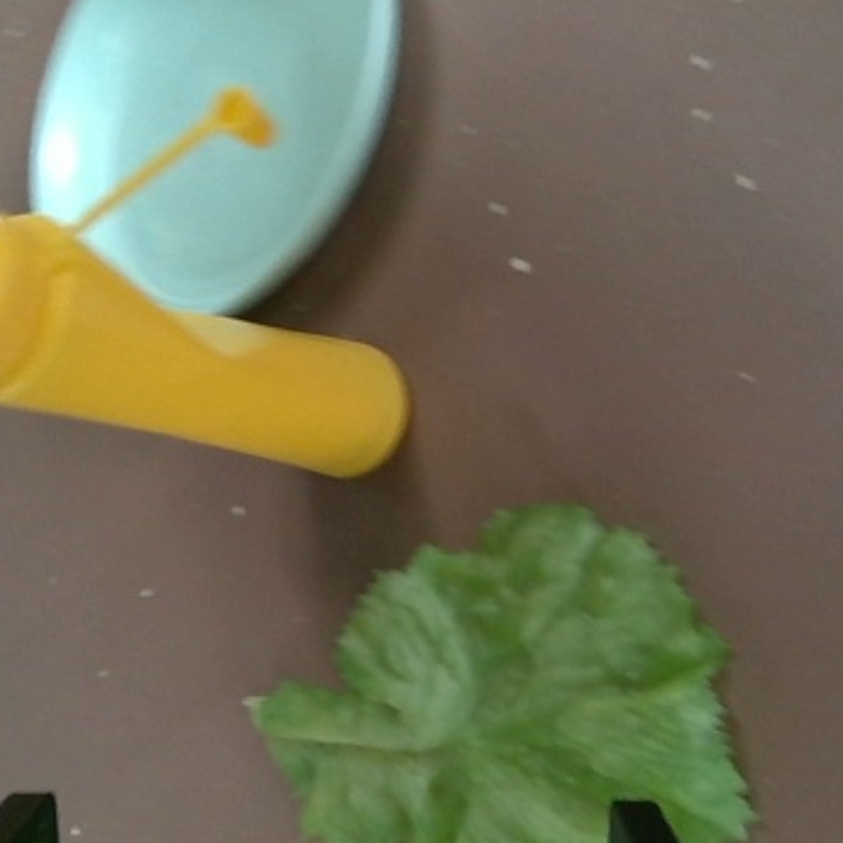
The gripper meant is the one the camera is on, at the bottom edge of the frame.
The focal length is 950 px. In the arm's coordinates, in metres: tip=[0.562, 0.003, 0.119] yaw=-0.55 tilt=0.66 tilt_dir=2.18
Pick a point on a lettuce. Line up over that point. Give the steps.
Lettuce: at (526, 673)
Spot straight below the gripper: (604, 739)
Offset right in the image ≈ -0.023 m
Offset up in the image ≈ 0.017 m
Image right, in the arm's axes = (cos(yaw), sin(yaw)) = (cos(-0.55), sin(-0.55)) = (0.853, -0.523)
Image up, in the arm's axes = (-sin(yaw), cos(yaw)) = (0.523, 0.853)
Move = offset right × image right + offset up × image up = -0.023 × (0.853, -0.523) + 0.017 × (0.523, 0.853) = (-0.011, 0.027) m
Target = tip + move = (0.562, 0.003) + (-0.011, 0.027) = (0.551, 0.030) m
Distance to move = √((-0.011)² + 0.027²) = 0.029 m
Lined up already (within 0.02 m)? 0.029 ≥ 0.02, so no
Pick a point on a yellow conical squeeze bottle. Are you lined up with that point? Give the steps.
Yellow conical squeeze bottle: at (10, 306)
Spot straight below the gripper: (604, 739)
Offset right in the image ≈ -0.074 m
Offset up in the image ≈ 0.101 m
Image right, in the arm's axes = (cos(yaw), sin(yaw)) = (cos(-0.55), sin(-0.55)) = (0.853, -0.523)
Image up, in the arm's axes = (-sin(yaw), cos(yaw)) = (0.523, 0.853)
Move = offset right × image right + offset up × image up = -0.074 × (0.853, -0.523) + 0.101 × (0.523, 0.853) = (-0.010, 0.125) m
Target = tip + move = (0.562, 0.003) + (-0.010, 0.125) = (0.552, 0.128) m
Distance to move = √((-0.010)² + 0.125²) = 0.125 m
Lined up (within 0.02 m)? 0.125 ≥ 0.02, so no
